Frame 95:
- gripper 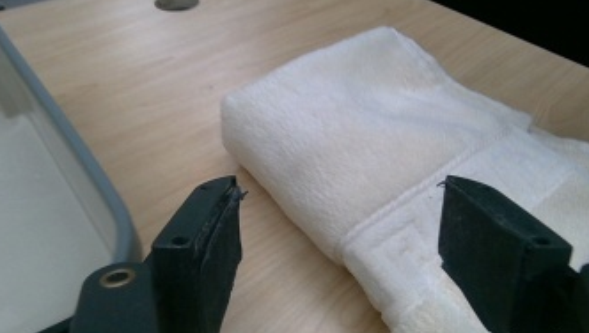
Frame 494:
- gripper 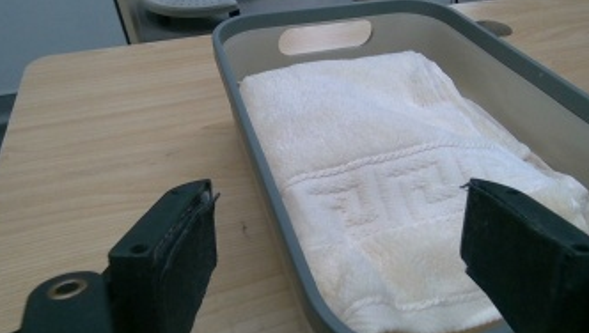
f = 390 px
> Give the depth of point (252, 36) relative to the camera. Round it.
Depth: 0.30 m.
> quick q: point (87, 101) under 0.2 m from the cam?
no
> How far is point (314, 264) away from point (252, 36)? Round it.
About 0.20 m.
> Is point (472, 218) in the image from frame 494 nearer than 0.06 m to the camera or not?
no
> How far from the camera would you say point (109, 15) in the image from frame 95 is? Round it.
Somewhere near 0.42 m.
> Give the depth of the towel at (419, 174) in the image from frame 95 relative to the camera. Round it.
About 0.20 m.
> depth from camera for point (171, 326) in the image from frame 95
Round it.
It's about 0.07 m away.
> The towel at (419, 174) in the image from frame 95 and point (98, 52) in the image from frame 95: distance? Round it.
About 0.32 m, straight-line.
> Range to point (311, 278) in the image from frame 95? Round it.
Approximately 0.21 m.
